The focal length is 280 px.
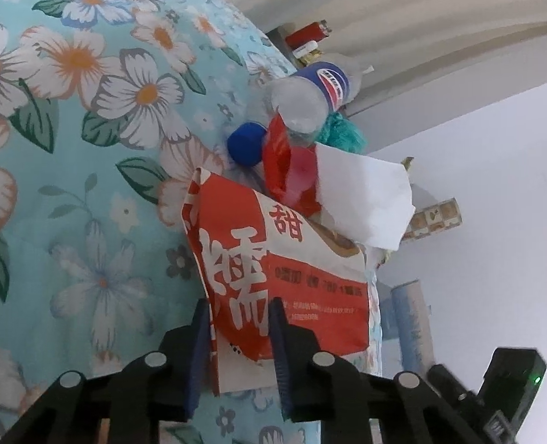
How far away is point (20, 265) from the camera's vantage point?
2.75 inches

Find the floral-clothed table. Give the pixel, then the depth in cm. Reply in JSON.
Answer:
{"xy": [9, 175], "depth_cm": 7.2}

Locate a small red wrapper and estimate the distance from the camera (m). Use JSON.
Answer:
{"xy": [281, 162], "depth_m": 0.192}

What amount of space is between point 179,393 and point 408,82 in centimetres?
173.3

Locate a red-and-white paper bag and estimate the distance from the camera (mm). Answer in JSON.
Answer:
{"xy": [276, 268], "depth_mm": 138}

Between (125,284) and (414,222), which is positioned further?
(414,222)

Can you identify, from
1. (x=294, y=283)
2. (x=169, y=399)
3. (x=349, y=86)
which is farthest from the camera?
(x=349, y=86)

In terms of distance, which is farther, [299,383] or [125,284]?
[125,284]

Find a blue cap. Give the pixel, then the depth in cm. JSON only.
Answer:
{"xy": [246, 146], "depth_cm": 20.0}

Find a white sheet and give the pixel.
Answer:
(364, 194)

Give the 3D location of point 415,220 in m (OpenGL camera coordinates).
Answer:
(0.853, 0.021, -1.545)

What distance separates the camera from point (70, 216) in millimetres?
93

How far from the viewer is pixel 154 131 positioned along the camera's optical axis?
5.78 inches

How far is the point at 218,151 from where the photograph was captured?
192 mm

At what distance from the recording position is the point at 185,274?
13.5cm

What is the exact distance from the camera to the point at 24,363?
5.9 cm

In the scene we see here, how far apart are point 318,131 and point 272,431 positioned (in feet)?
0.844

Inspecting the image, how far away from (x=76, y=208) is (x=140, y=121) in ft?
0.219

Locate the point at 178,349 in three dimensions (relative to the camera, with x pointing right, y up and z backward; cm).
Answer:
(-3.0, -4.1, -8.0)

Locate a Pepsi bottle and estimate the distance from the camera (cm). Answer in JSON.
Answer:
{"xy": [313, 93], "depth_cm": 23.9}

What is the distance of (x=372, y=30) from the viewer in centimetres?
111.7

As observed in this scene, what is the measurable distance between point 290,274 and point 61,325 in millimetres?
110

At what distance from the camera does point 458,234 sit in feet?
4.973
